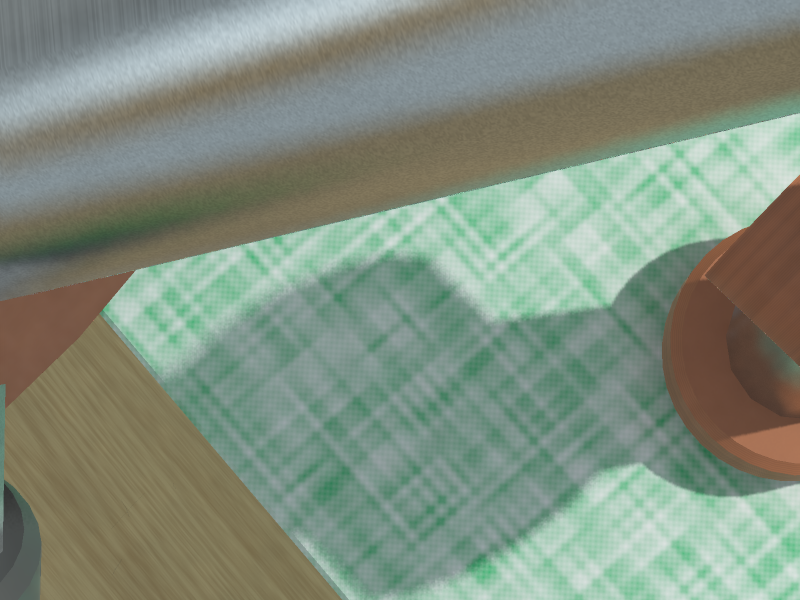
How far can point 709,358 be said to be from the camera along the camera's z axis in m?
0.782

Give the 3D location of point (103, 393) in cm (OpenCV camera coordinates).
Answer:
(-23.7, 7.5, 167.1)

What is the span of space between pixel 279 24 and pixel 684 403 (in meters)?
0.562

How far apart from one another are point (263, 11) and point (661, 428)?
58.9cm

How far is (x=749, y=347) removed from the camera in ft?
2.417

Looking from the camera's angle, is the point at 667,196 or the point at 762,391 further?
the point at 667,196

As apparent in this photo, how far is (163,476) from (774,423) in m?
0.946

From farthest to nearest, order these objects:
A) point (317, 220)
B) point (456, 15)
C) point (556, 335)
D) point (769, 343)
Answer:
point (556, 335) > point (769, 343) > point (317, 220) > point (456, 15)

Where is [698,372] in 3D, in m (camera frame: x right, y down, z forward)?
(0.112, 0.027, 0.781)

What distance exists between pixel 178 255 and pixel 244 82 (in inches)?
1.58

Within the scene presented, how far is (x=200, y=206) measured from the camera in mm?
263

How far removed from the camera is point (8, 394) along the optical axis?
34.5cm

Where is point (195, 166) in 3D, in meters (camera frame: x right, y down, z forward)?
(-0.025, -0.016, 0.258)

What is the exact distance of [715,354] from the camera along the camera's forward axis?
782 mm

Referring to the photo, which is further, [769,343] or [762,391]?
[762,391]

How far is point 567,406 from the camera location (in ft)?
2.671

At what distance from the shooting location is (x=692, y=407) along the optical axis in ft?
2.564

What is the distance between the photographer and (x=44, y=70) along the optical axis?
259 mm

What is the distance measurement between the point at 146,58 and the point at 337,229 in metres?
0.575

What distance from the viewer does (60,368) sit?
1674 mm

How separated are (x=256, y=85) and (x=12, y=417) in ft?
4.780

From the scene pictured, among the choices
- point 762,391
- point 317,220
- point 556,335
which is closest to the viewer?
point 317,220
